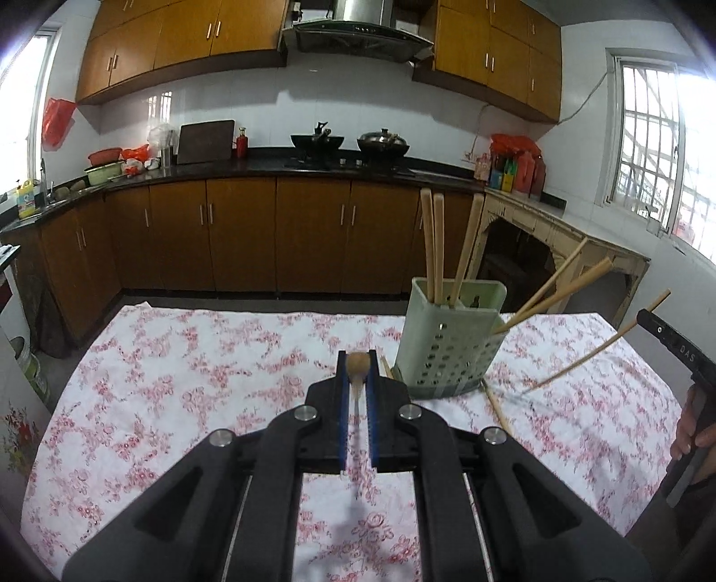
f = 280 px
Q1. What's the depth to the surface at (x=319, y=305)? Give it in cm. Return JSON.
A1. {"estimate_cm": 162.7}

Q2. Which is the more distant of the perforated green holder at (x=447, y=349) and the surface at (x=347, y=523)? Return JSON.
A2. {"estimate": "perforated green holder at (x=447, y=349)"}

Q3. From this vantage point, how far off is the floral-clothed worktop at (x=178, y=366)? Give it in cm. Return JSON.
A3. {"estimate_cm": 31.5}

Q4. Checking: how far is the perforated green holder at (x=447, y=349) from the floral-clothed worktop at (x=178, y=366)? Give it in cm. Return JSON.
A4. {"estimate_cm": 35.3}

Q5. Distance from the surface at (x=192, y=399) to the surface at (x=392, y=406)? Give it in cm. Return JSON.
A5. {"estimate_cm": 30.7}

